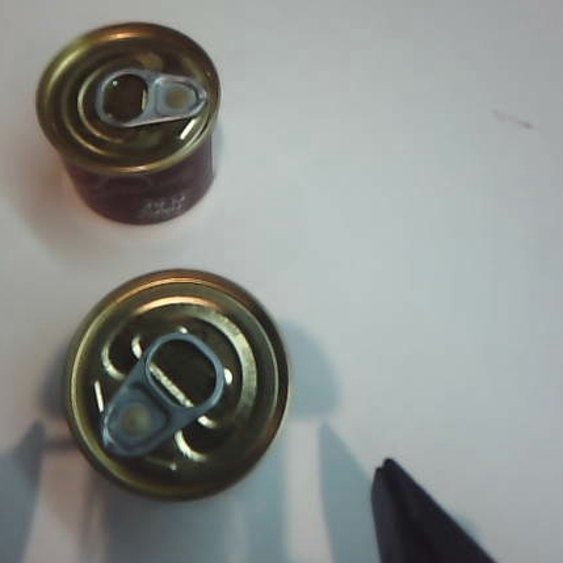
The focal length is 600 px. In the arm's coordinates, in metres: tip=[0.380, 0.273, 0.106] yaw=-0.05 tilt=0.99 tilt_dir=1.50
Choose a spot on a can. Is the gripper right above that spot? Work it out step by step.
Can: at (129, 95)
Going straight down, the gripper lands at: (167, 494)
Offset right in the image ~ -0.018 m
Offset up in the image ~ 0.111 m
Image right, in the arm's axes = (cos(yaw), sin(yaw)) = (cos(-0.05), sin(-0.05)) = (0.999, -0.050)
Image up, in the arm's axes = (-sin(yaw), cos(yaw)) = (0.050, 0.999)
Move = offset right * image right + offset up * image up = -0.018 * (0.999, -0.050) + 0.111 * (0.050, 0.999) = (-0.012, 0.112) m
Goal = tip + move = (0.380, 0.273) + (-0.012, 0.112) = (0.368, 0.385) m
Length of the move = sqrt((-0.012)**2 + 0.112**2) = 0.113 m
Lined up (within 0.02 m)? 0.113 >= 0.02, so no
